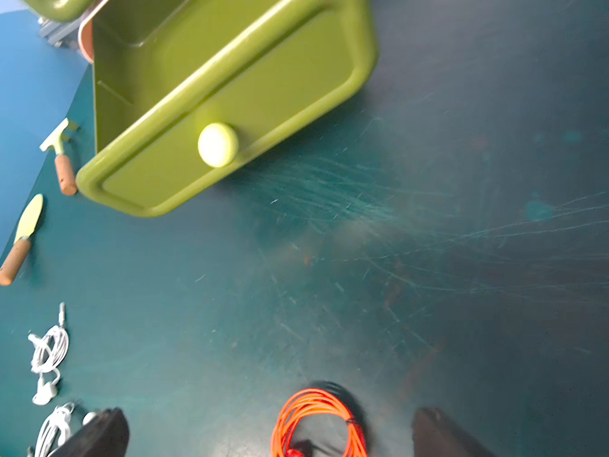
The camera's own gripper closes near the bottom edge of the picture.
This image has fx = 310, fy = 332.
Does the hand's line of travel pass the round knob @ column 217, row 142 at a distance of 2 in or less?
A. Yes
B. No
B
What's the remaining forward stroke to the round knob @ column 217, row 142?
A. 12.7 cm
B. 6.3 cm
A
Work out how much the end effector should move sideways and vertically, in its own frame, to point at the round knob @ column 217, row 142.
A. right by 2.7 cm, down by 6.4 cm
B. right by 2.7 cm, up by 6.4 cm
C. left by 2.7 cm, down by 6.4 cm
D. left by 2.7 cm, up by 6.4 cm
D
